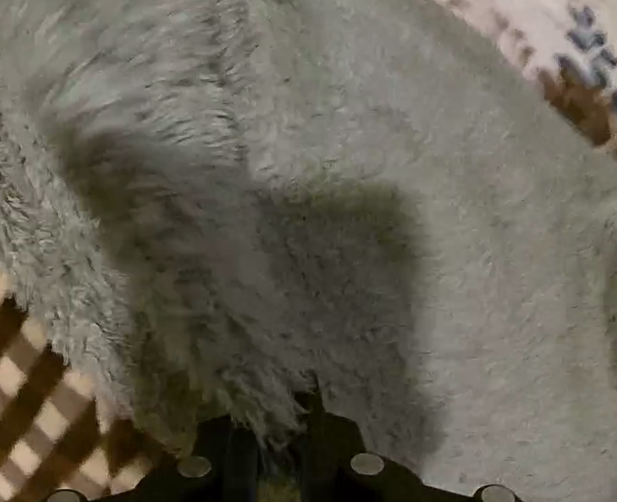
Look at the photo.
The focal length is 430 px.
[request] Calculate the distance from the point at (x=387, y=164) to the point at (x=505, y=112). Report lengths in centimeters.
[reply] 8.6 cm.
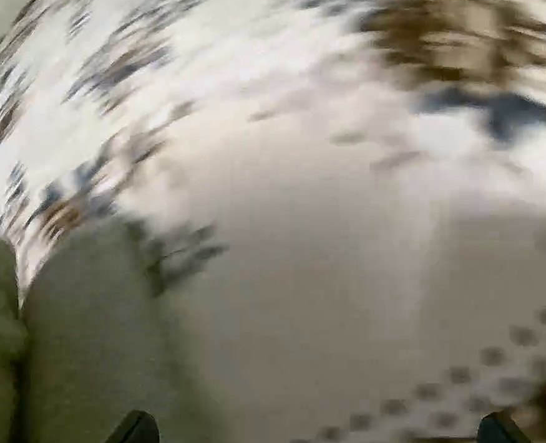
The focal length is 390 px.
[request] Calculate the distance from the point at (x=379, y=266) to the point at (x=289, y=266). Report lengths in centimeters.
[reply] 5.8 cm.
